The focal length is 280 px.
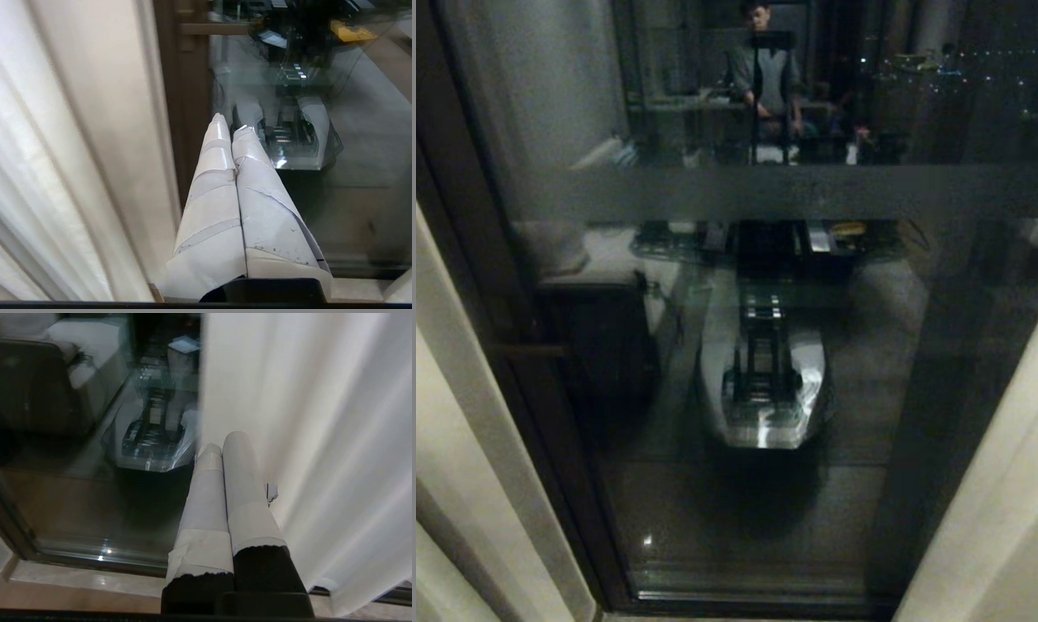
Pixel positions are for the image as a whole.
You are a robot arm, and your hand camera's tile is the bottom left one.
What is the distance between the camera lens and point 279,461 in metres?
0.706

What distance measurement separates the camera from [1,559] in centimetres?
109.1

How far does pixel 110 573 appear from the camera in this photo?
1.121 m

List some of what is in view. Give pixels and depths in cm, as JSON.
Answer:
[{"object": "pale polished stone floor strip", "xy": [95, 581], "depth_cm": 109.4}]

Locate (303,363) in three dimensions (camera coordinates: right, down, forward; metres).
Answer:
(0.191, -0.204, 0.543)

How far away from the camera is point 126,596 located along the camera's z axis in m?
1.057

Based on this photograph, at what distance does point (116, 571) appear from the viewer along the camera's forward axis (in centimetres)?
112.6

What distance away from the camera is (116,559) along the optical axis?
3.681 ft

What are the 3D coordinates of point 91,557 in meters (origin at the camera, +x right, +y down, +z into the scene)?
(-0.470, 0.370, 1.124)

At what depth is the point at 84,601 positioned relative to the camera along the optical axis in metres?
1.041

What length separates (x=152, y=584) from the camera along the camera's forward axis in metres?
1.090
